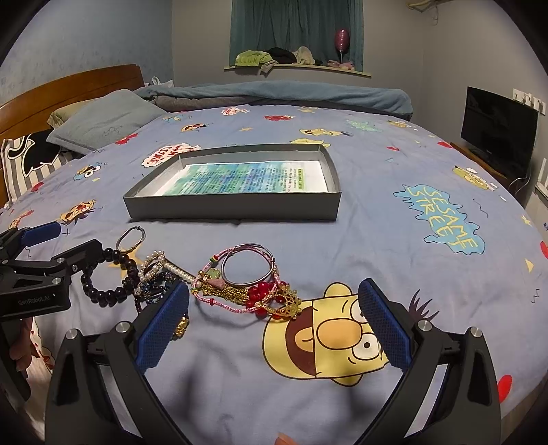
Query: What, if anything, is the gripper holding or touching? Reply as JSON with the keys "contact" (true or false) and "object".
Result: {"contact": true, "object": "black beaded bracelet"}
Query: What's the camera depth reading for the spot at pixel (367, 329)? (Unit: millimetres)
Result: 138 mm
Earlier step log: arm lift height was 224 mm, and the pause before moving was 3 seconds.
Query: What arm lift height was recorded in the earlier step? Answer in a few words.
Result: 224 mm
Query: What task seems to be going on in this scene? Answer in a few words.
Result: Sorting or picking up jewelry on a bed
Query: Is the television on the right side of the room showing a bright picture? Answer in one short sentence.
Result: No, its screen is dark.
